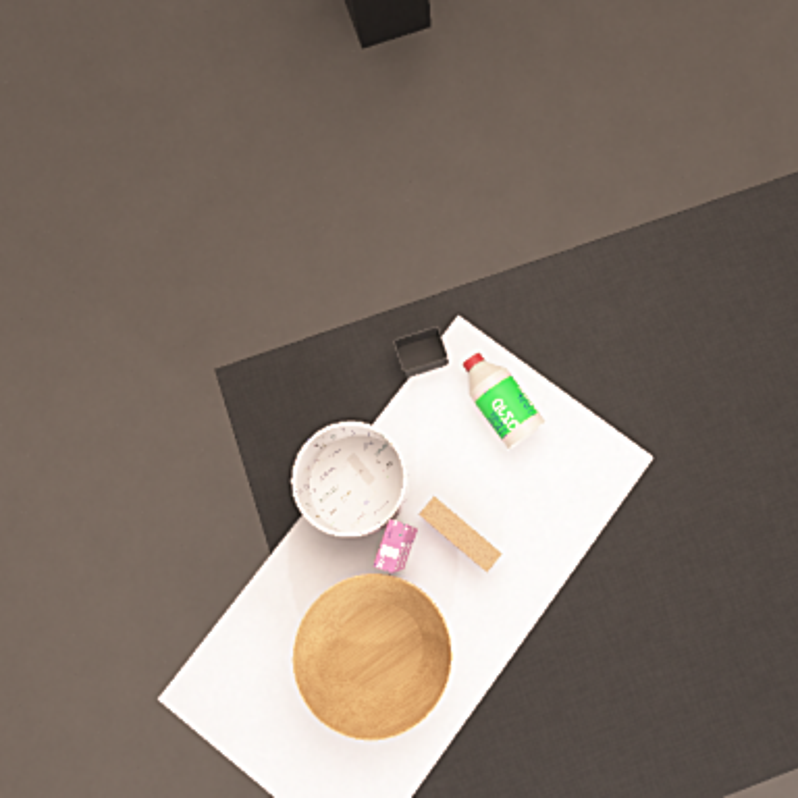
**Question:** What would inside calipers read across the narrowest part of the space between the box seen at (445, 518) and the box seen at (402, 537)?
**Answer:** 1.5 centimeters

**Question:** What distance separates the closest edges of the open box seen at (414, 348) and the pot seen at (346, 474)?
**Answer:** 9.0 centimeters

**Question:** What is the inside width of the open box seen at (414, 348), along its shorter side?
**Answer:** 4.5 centimeters

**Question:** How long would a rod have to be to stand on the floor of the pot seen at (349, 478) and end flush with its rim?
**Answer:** 8.3 centimeters

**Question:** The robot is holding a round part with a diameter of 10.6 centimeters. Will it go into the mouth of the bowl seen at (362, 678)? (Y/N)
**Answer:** Y

